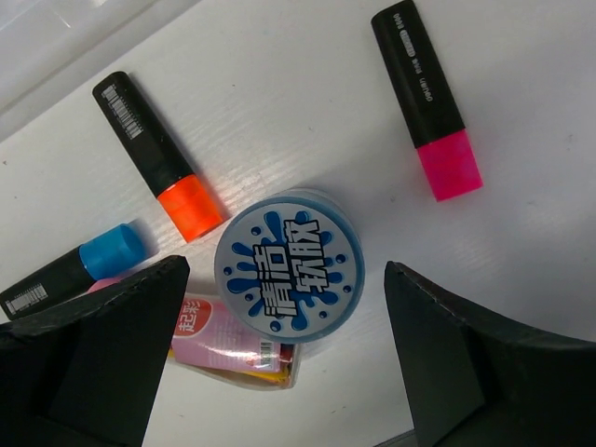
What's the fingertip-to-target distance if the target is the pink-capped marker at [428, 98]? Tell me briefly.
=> About 11.7 centimeters from the pink-capped marker at [428, 98].
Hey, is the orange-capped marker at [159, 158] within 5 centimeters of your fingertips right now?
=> No.
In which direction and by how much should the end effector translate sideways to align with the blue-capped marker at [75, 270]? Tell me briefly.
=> About 13.0 centimeters to the left, I think.
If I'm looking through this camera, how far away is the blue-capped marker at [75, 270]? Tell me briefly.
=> Approximately 22.2 centimeters.
